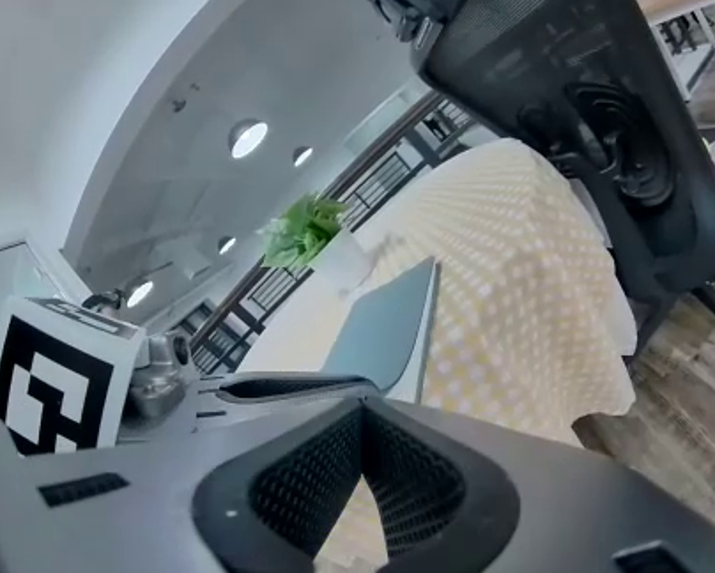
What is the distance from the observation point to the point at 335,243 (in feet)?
1.49

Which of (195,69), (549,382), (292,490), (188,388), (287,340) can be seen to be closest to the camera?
(292,490)

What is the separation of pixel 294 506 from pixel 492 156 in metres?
0.56

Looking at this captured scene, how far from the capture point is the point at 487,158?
17.89 inches

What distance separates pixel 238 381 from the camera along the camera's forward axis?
155 mm

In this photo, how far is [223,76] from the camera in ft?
8.46

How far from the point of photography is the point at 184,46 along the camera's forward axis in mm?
934

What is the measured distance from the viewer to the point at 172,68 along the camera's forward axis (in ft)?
3.25

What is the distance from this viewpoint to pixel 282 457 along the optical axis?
0.214 feet

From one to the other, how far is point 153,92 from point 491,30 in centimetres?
167.5

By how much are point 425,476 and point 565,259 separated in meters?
0.28

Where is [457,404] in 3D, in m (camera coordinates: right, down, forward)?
(0.080, 0.096, 0.200)

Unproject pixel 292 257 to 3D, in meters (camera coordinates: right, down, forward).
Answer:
(-0.116, -0.052, 0.470)

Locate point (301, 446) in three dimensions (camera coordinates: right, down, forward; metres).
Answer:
(-0.016, 0.048, 0.073)

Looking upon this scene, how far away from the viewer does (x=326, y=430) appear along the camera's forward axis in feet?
0.28

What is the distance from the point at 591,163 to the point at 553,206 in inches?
7.95

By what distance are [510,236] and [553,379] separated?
0.16m

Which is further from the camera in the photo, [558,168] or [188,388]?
[558,168]

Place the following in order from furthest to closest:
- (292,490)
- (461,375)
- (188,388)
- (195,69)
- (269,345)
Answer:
(195,69)
(269,345)
(461,375)
(188,388)
(292,490)

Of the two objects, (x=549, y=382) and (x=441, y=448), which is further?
(x=549, y=382)

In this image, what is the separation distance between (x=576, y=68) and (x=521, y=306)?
13.57 inches

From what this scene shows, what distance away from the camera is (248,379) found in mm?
159

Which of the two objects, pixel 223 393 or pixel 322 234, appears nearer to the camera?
pixel 223 393
